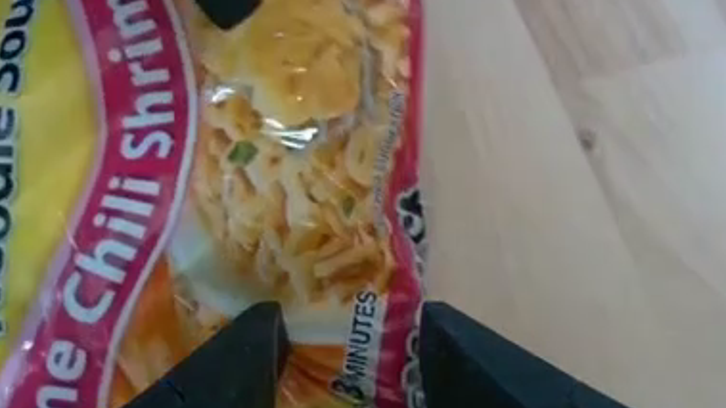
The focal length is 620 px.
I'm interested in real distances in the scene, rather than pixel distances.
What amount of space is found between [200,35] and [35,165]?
3.7cm

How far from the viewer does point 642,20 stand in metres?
0.162

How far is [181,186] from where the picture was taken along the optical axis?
10.2 cm

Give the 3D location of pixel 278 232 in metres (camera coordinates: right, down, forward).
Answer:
(-0.014, 0.005, 0.104)

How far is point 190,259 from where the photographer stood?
102 millimetres

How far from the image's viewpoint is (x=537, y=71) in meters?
0.156

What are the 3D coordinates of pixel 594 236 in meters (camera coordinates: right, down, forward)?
(0.051, 0.007, 0.145)

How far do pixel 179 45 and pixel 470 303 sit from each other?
3.20 inches

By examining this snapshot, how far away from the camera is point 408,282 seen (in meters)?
0.113

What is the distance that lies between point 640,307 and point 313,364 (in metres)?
0.076

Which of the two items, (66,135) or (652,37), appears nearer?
(66,135)

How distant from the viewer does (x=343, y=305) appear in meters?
0.108

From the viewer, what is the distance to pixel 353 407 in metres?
0.110

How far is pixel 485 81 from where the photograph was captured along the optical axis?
155mm

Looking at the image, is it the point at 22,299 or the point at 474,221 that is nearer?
the point at 22,299

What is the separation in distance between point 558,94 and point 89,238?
11.2 centimetres

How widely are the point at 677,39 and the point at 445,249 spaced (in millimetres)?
79

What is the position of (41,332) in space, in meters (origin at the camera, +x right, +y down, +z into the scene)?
(-0.054, 0.021, 0.097)

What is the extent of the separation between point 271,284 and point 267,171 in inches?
0.76

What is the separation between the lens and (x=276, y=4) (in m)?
0.113

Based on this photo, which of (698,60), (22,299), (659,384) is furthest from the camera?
(698,60)

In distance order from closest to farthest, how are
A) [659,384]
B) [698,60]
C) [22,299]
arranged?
[22,299] → [659,384] → [698,60]
